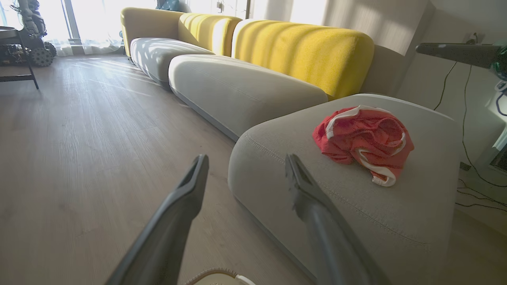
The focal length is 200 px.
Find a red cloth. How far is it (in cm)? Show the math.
Position in the image: (366, 137)
Edge pixels: (354, 158), (380, 108)
Apparent span = √((380 − 354)² + (158 − 108)²) = 56 px
True span ≈ 13.0 cm
Depth = focal length × true span / apparent span = 200 × 13.0 / 56 = 46.4 cm
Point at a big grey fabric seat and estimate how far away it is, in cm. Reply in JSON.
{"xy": [398, 215], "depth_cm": 36.3}
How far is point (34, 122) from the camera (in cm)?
112.1
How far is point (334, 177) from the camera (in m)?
0.439
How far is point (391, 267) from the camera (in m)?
0.341
